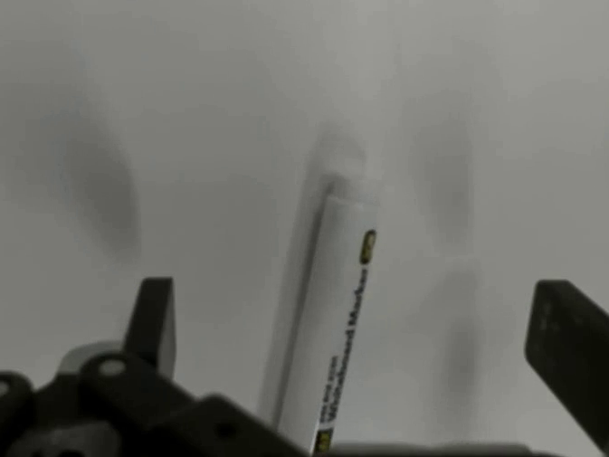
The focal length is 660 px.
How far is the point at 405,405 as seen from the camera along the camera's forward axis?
0.646 feet

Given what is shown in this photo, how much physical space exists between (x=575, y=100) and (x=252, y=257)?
0.095 meters

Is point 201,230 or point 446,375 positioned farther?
point 446,375

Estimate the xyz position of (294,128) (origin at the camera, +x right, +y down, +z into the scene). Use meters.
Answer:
(-0.003, -0.026, 0.174)

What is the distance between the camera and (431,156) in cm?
18.1

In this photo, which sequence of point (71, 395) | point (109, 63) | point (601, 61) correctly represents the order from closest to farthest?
1. point (71, 395)
2. point (109, 63)
3. point (601, 61)

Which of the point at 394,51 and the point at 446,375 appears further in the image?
the point at 446,375

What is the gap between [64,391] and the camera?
0.113 meters

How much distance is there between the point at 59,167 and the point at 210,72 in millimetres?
46

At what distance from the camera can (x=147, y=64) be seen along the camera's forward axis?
6.46 inches

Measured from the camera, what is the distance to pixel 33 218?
16.8 centimetres

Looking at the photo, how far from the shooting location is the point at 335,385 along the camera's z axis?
18.3 centimetres

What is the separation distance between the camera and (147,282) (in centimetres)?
14.9

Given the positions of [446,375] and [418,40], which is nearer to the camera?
[418,40]

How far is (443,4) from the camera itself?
0.173 meters

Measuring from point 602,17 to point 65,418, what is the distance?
0.162m

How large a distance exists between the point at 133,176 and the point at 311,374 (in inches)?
2.82

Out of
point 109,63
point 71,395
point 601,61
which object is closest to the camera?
point 71,395

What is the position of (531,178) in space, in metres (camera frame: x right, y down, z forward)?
(0.061, -0.014, 0.187)

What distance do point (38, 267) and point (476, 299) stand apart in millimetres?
121

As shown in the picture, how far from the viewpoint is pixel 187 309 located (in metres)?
0.180

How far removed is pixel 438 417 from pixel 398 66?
10.1 cm

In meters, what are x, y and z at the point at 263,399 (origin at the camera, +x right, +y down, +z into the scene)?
(-0.012, 0.049, 0.189)
